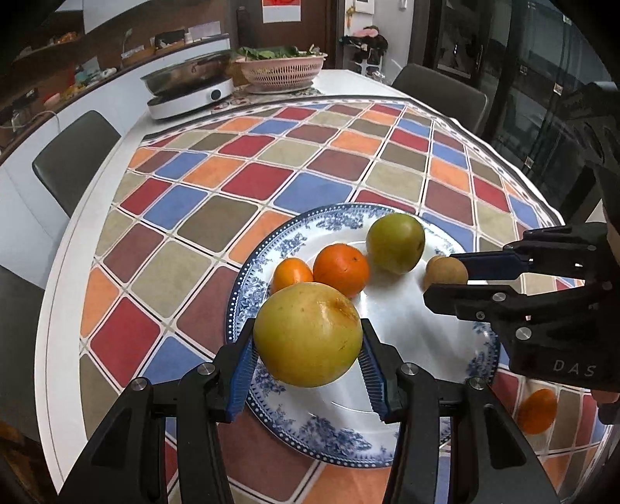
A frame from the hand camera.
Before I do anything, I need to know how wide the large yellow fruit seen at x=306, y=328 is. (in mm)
About 42 mm across.
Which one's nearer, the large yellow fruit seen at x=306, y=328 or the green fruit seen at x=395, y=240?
I'd say the large yellow fruit.
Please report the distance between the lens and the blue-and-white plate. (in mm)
The blue-and-white plate sits about 124 mm away.
